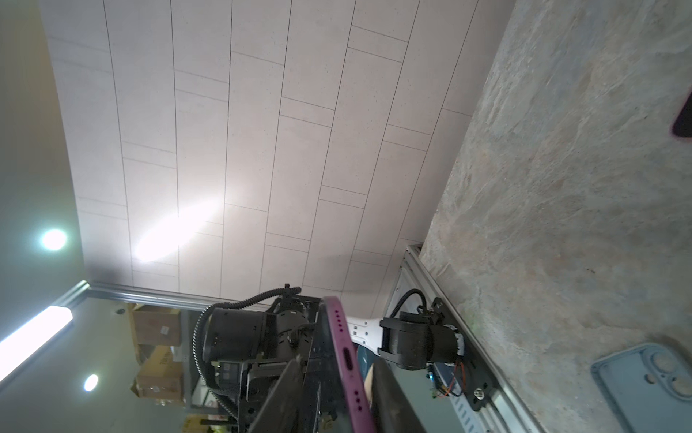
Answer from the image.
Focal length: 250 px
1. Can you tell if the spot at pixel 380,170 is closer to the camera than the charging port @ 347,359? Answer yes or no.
No
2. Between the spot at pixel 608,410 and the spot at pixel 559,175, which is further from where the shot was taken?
The spot at pixel 559,175
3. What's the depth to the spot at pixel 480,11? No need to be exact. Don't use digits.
Fifty-seven centimetres
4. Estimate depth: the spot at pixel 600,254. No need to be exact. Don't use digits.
Thirty centimetres
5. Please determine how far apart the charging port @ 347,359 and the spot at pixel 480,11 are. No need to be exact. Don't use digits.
Seventy-two centimetres
